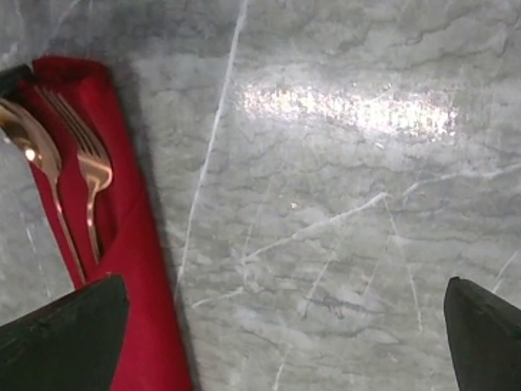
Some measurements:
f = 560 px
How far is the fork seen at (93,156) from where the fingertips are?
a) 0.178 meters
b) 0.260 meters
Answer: a) 0.178 meters
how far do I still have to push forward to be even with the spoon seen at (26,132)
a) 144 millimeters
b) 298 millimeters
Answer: a) 144 millimeters
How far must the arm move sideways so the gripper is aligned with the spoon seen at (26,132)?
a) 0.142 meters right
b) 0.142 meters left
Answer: b) 0.142 meters left
